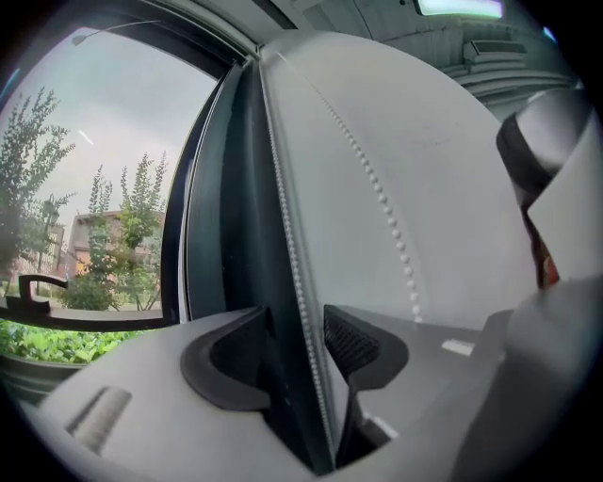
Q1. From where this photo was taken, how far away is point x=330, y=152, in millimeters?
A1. Roughly 122 mm from the viewpoint.

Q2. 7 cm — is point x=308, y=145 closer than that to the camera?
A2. Nope

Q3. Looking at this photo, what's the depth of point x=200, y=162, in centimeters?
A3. 11.7 cm.

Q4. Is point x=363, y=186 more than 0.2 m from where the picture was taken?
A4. Nope

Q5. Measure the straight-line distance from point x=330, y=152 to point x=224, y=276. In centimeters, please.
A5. Around 14.8 cm.

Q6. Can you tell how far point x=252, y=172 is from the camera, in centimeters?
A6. The depth is 12.5 cm.

